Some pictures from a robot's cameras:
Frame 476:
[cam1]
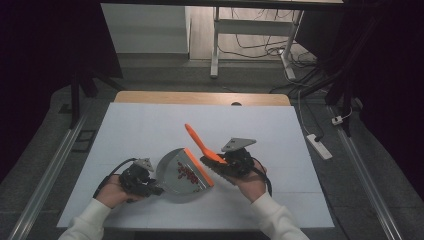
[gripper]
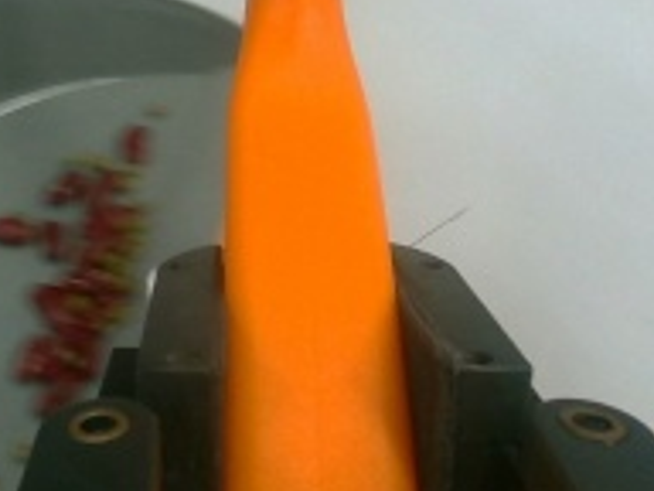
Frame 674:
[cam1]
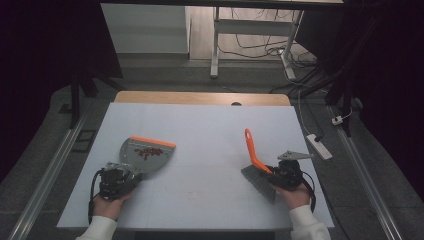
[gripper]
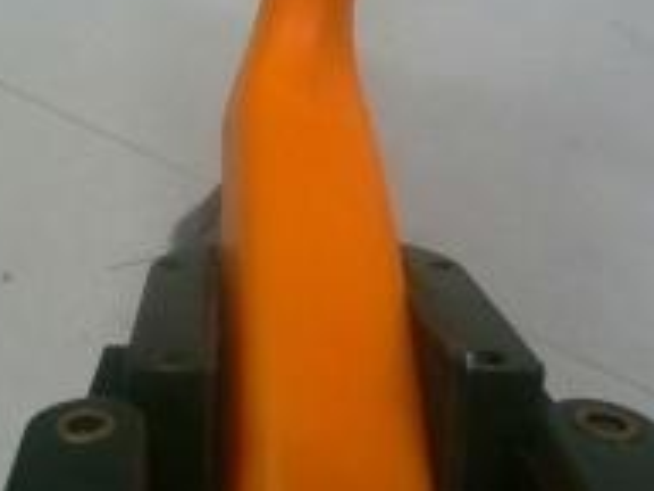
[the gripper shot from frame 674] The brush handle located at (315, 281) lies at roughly 91 mm from the camera.
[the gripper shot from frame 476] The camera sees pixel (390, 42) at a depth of 280 mm.
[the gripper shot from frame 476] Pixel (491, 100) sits 268 mm from the camera.
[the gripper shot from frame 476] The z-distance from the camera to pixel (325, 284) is 93 mm.
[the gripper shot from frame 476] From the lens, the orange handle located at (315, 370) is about 86 mm away.
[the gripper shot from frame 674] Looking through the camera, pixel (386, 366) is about 86 mm away.
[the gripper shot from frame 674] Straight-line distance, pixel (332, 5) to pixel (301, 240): 57 mm.
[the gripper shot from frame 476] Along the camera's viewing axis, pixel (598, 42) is 288 mm out.
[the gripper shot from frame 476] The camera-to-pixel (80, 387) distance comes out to 196 mm.
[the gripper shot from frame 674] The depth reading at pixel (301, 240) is 95 mm.
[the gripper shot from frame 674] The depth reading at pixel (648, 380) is 148 mm.
